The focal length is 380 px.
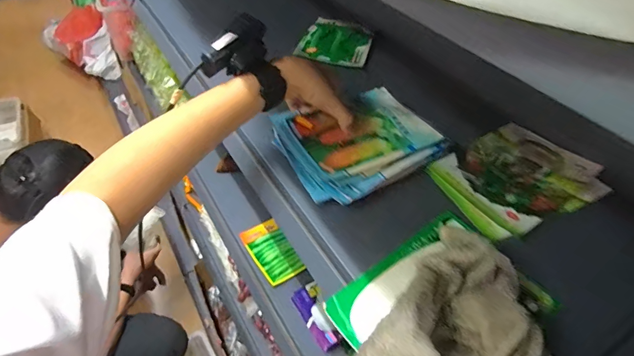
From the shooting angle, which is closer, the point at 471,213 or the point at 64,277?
the point at 64,277

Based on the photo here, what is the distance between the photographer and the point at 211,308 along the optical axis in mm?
1372

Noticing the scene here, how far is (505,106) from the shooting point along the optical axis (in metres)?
0.577

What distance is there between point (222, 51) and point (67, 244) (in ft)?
0.667

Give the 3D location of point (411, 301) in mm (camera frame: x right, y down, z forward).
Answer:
(69, 91, 290)

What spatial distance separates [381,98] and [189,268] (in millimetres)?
1272

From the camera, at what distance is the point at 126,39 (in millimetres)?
1114

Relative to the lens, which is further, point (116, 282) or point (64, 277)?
point (116, 282)

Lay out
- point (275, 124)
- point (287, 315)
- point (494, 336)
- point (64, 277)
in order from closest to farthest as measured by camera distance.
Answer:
point (64, 277) → point (494, 336) → point (275, 124) → point (287, 315)

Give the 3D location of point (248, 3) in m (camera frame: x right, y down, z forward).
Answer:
(-0.180, -0.458, 0.973)

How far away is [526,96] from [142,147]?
51.8cm

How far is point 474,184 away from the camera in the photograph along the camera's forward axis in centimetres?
45.3

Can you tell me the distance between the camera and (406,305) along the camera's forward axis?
11.40 inches

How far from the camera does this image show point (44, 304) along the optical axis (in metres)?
0.229

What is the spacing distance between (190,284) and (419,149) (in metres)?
1.300

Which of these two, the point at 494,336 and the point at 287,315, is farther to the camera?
the point at 287,315

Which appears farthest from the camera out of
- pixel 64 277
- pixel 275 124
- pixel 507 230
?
pixel 275 124

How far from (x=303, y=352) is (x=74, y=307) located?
46.5 cm

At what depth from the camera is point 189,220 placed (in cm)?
126.1

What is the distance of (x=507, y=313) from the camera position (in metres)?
0.290

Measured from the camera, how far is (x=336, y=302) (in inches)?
13.07

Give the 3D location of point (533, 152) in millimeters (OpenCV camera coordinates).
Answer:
(278, -34, 508)

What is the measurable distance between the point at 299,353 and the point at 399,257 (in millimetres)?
361
